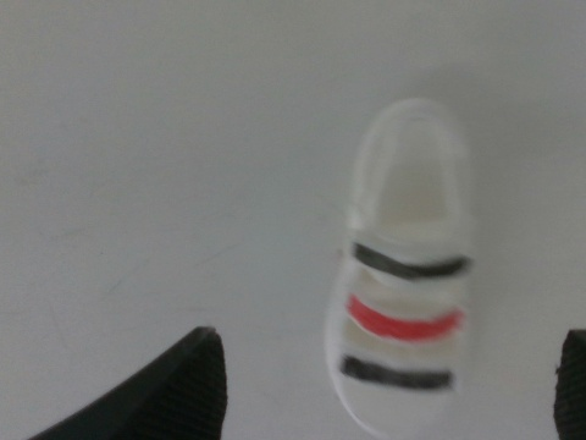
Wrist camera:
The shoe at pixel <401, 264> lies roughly 9.0 centimeters from the fingertips.
